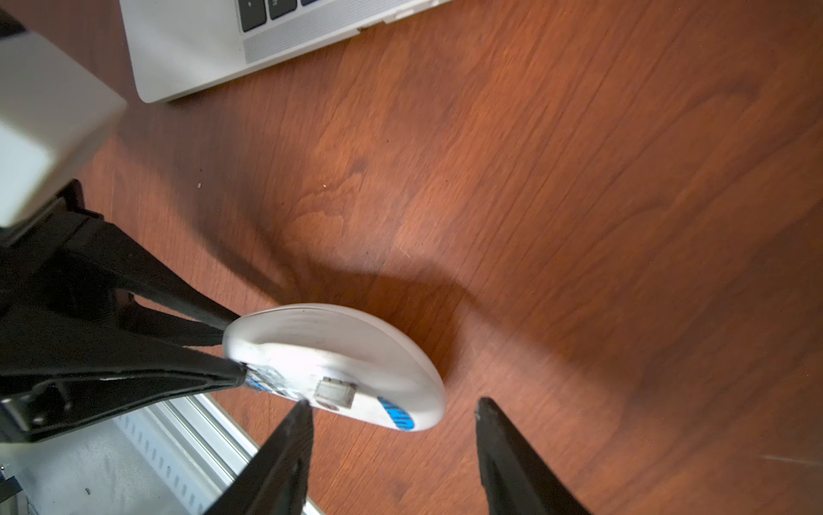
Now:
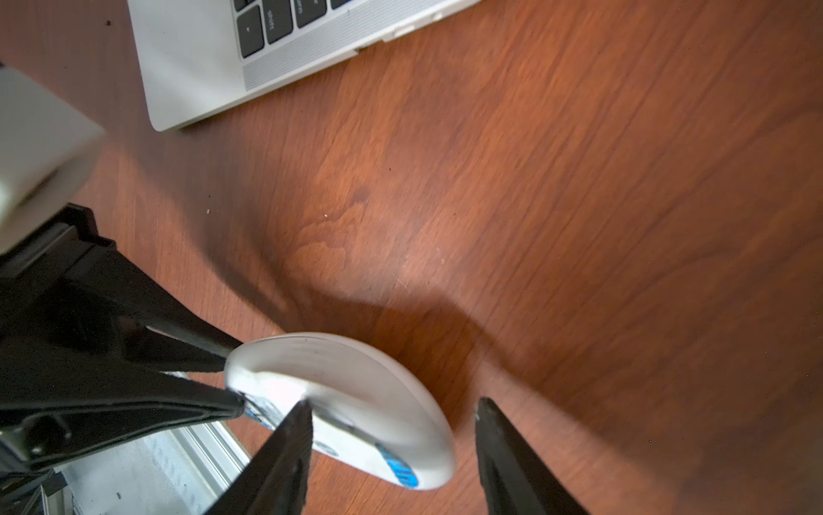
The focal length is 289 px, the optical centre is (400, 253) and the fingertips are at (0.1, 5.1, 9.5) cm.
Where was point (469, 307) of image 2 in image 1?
[458, 263]
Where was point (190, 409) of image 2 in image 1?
[194, 377]
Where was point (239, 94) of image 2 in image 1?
[238, 67]
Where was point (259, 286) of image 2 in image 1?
[253, 258]
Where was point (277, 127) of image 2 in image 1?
[275, 101]
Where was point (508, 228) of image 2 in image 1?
[492, 192]
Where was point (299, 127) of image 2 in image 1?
[299, 101]
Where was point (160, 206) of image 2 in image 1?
[143, 181]
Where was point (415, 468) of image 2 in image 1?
[411, 412]
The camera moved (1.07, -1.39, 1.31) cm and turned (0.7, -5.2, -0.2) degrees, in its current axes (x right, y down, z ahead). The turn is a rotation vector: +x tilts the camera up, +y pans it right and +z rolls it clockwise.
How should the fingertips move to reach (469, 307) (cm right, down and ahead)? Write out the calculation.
Match in image 1: (458, 263)
Lens distortion: small, but non-square pixels can throw off triangulation
Estimated depth ≈ 11.5 cm
Right of the camera ≈ 2.8 cm
Down from the camera ≈ 2.0 cm
Offset = (right, down, depth) − fingertips = (2.8, 2.0, 11.5) − (0.1, 5.1, 9.5) = (2.7, -3.1, 2.0) cm
Between the fingers? no
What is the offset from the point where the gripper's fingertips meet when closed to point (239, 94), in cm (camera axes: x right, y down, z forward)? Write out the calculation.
Match in image 1: (238, 67)
Lens distortion: small
Corrected for the turn = (238, 67) rotated by (-0.7, 5.2, 0.2) degrees = (273, 80)
Disparity in x = 273 − 239 = 34 px
Pixels from centre = 273 − 400 = -127 px
Depth = (focal length × move right − pixels from centre × move ahead) ÷ disparity = (289 × 1.07 − (-127) × 1.31) ÷ 34 = (309.23 − (-166.37)) ÷ 34 = 475.6 ÷ 34 = 14.0 cm
Right of the camera ≈ -7.8 cm
Down from the camera ≈ -7.2 cm
Offset = (right, down, depth) − fingertips = (-7.8, -7.2, 14.0) − (0.1, 5.1, 9.5) = (-7.9, -12.3, 4.5) cm
Between the fingers? no
